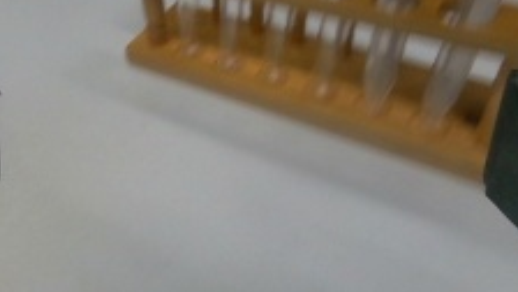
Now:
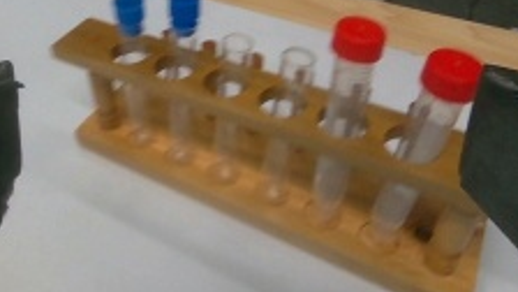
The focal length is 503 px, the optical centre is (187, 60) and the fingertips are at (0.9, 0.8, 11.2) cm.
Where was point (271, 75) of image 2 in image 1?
out of view
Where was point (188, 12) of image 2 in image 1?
out of view
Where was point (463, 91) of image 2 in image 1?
out of view
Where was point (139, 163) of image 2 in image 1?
[189, 73]
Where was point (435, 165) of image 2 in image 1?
[492, 26]
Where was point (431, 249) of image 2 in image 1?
[481, 132]
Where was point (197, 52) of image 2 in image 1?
out of view
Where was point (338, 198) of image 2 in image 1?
[388, 89]
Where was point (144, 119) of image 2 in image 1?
[193, 35]
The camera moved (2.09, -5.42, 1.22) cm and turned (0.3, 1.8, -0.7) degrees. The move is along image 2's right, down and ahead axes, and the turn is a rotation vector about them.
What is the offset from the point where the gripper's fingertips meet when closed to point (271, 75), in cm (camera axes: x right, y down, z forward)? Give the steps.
Same point in image 1: out of view, so can't triangulate
Depth by eye: about 25.6 cm
Right of the camera = (x - centre x) * depth / focal length = (271 - 187) * 25.6 / 503 = 4.3 cm
Down from the camera = (y - centre y) * depth / focal length = (75 - 60) * 25.6 / 503 = 0.8 cm
From the fingertips = (right, down, depth) - fingertips = (4.3, 0.8, 25.6) - (0.9, 0.8, 11.2) = (3.4, 0.0, 14.4) cm
Would closing now pinch that exact spot? no
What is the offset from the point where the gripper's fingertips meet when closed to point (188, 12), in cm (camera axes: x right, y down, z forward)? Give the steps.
Same point in image 1: out of view, so can't triangulate
Depth by eye: about 24.4 cm
Right of the camera = (x - centre x) * depth / focal length = (188 - 187) * 24.4 / 503 = 0.0 cm
Down from the camera = (y - centre y) * depth / focal length = (12 - 60) * 24.4 / 503 = -2.3 cm
From the fingertips = (right, down, depth) - fingertips = (0.0, -2.3, 24.4) - (0.9, 0.8, 11.2) = (-0.9, -3.1, 13.2) cm
Would closing now pinch that exact spot? no
